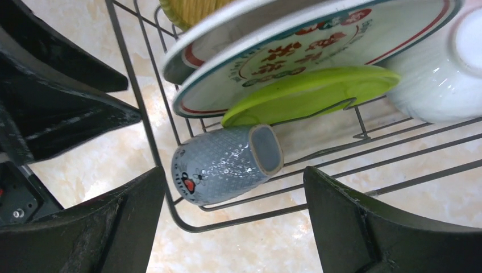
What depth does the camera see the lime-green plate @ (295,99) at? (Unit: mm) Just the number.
209
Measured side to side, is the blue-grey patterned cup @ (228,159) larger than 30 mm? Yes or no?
Yes.
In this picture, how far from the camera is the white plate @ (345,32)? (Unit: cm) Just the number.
17.6
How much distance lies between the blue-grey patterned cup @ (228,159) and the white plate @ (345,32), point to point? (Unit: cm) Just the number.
12.9
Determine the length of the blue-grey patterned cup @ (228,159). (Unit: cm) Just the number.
10.0
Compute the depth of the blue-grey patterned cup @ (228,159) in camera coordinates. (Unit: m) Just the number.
0.198
